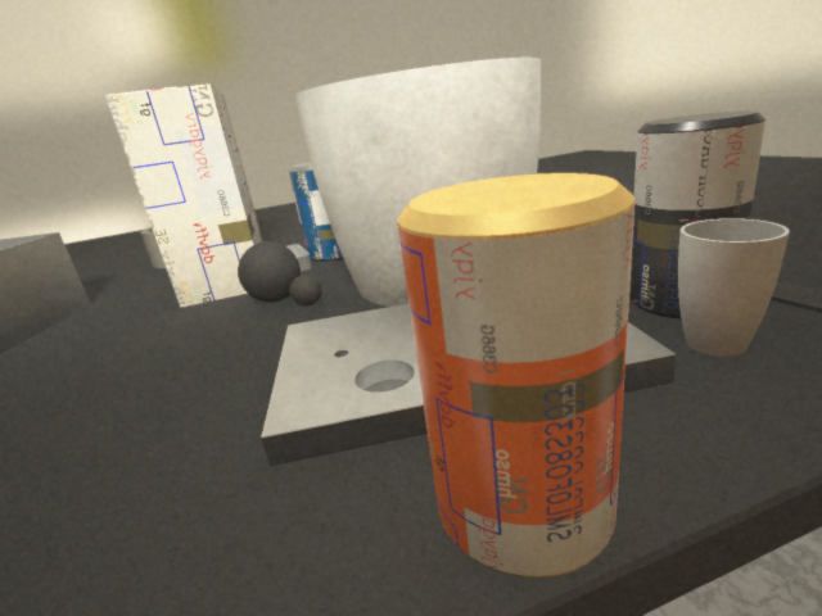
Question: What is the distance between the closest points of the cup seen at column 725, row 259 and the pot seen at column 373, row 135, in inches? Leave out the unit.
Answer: 5

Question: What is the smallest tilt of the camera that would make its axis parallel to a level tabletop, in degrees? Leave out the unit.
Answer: 23

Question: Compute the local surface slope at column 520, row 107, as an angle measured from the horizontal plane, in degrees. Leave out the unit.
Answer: 87

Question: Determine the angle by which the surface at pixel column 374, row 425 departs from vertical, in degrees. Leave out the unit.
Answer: 0

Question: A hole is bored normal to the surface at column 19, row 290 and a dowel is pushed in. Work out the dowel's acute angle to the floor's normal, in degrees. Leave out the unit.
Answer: 90

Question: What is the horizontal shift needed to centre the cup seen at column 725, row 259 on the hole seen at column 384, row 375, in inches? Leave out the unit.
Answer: 8

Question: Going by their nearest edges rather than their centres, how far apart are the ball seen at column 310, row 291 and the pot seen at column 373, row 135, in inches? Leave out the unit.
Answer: 1

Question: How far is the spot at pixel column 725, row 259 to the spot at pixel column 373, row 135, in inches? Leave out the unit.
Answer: 9

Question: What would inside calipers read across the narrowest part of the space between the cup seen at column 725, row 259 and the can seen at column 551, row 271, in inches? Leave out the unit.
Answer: 5

